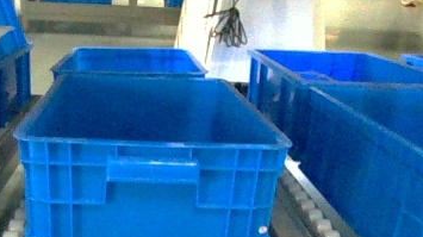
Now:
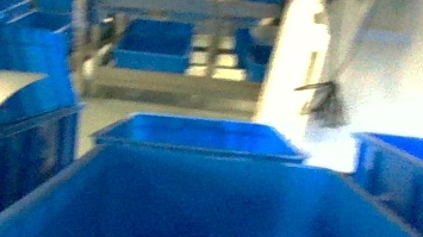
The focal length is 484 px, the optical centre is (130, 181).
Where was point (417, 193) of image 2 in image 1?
[283, 92]
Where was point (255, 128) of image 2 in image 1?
[173, 52]
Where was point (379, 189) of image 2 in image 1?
[264, 92]
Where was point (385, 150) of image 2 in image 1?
[266, 62]
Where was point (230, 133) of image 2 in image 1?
[154, 59]
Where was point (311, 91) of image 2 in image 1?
[216, 17]
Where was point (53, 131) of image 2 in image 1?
[13, 69]
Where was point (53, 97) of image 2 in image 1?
[11, 41]
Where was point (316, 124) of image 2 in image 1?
[222, 44]
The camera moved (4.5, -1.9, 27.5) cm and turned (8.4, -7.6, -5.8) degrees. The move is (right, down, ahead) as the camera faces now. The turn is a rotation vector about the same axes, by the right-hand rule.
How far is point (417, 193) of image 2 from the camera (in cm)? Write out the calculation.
Match in image 1: (283, 92)
Lens distortion: small
With the camera's turn undone = (283, 92) rotated by (-8.4, 7.6, 5.8) degrees = (359, 181)
Disparity in x = 359 - 417 = -58 px
Pixels from centre = 359 - 130 = 229 px
Depth = (focal length × move right - pixels from centre × move ahead) / disparity = (484 × 4.5 - 229 × 27.5) / (-58) = (2178 - 6297.5) / (-58) = -4119.5 / (-58) = 71.0 cm
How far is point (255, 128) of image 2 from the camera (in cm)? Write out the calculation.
Match in image 1: (173, 52)
Lens distortion: small
With the camera's turn undone = (173, 52) rotated by (-8.4, 7.6, 5.8) degrees = (246, 132)
Disparity in x = 246 - 255 = -9 px, too small to triangulate
Estimated depth ≈ 106.9 cm
